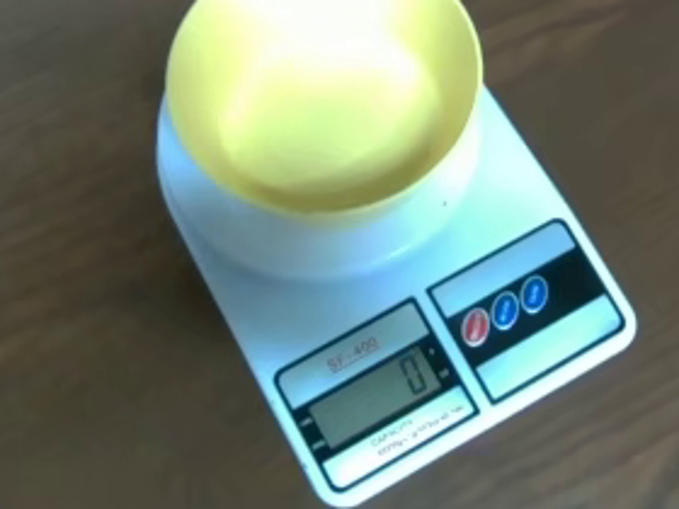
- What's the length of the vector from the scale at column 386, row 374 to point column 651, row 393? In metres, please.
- 0.114 m or so.
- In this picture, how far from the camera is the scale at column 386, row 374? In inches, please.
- I'd say 12.7 in.
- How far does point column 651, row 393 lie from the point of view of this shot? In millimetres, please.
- Roughly 329 mm from the viewpoint.
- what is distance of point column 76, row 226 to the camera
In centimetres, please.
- 37.8 cm.
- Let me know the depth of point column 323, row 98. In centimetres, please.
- It's roughly 34.3 cm from the lens.
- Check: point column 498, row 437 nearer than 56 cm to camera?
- yes
